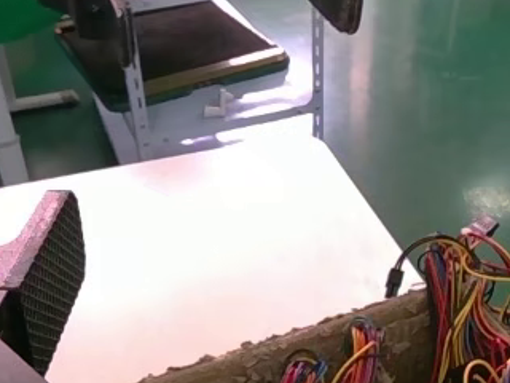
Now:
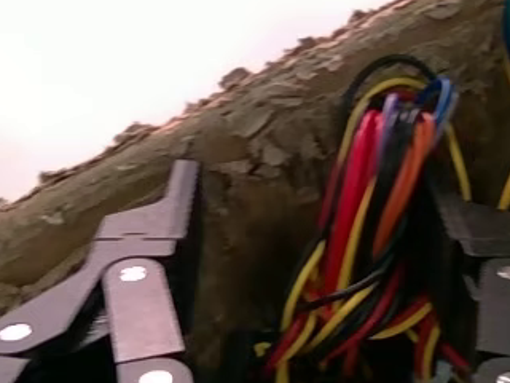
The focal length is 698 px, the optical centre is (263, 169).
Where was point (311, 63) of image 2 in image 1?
[272, 343]
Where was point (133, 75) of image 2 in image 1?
[124, 314]
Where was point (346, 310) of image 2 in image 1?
out of view
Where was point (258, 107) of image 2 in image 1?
[250, 356]
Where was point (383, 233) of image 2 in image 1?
out of view
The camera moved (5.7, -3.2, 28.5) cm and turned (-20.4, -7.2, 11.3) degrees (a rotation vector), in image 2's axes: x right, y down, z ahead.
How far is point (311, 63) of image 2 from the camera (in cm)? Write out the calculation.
Same point in image 1: (272, 343)
Lens distortion: small
With the camera's turn undone = (272, 343) rotated by (20.4, 7.2, -11.3) degrees = (369, 79)
Disparity in x = 369 - 311 = 58 px
Pixels from centre = 369 - 263 = 106 px
Depth = (focal length * move right - pixels from centre * move ahead) / disparity = (698 * 5.7 - 106 * 28.5) / 58 = (3978.6 - 3021) / 58 = 957.6 / 58 = 16.5 cm
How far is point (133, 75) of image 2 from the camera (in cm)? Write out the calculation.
Same point in image 1: (124, 314)
Lens distortion: small
With the camera's turn undone = (124, 314) rotated by (20.4, 7.2, -11.3) degrees = (221, 79)
Disparity in x = 221 - 133 = 88 px
Pixels from centre = 221 - 263 = -42 px
Depth = (focal length * move right - pixels from centre * move ahead) / disparity = (698 * 5.7 - (-42) * 28.5) / 88 = (3978.6 - (-1197)) / 88 = 5175.6 / 88 = 58.8 cm
